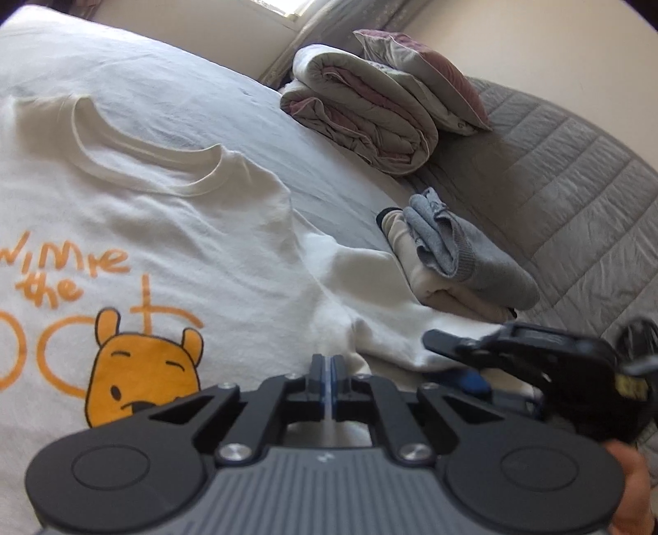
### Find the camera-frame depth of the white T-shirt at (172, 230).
About 6.2 inches.

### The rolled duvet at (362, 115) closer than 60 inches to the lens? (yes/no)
Yes.

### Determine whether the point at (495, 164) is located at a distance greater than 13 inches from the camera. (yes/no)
Yes.

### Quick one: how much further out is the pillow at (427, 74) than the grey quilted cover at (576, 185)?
4.8 inches.

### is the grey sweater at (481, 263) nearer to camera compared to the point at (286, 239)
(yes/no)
No.

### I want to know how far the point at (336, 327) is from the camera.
7.1 inches, roughly.

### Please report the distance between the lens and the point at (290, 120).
Maybe 26.9 inches.

